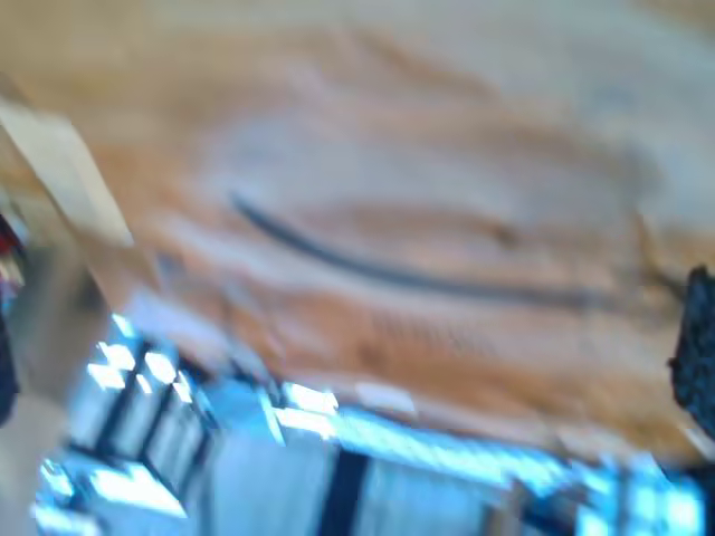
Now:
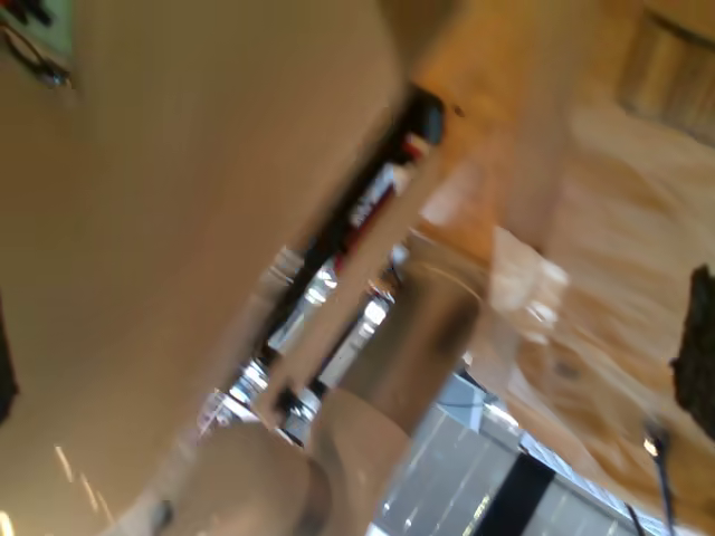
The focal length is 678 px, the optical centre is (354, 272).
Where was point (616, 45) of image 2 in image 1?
out of view
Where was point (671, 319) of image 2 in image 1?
[166, 126]
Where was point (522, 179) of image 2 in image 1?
out of view
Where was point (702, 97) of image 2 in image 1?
out of view
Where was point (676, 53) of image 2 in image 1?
out of view
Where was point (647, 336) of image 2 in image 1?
[176, 167]
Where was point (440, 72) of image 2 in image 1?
out of view
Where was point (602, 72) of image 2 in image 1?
out of view
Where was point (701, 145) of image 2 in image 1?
out of view
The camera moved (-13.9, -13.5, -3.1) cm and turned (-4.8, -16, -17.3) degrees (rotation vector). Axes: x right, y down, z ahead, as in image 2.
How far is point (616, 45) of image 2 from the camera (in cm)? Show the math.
Same point in image 1: out of view, so can't triangulate
Depth ≈ 21.0 cm
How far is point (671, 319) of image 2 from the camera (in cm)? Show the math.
Same point in image 1: (166, 126)
Lens distortion: small
Corrected for the turn = (166, 126) rotated by (4.8, 16, 17.3) degrees = (415, 50)
Disparity in y = 50 - 319 = -269 px
Pixels from centre = 50 - 272 = -222 px
Depth = (focal length * move down - pixels from centre * move ahead) / disparity = (678 * (-13.5) - (-222) * (-3.1)) / (-269) = (-9153 - 688.2) / (-269) = -9841.2 / (-269) = 36.6 cm
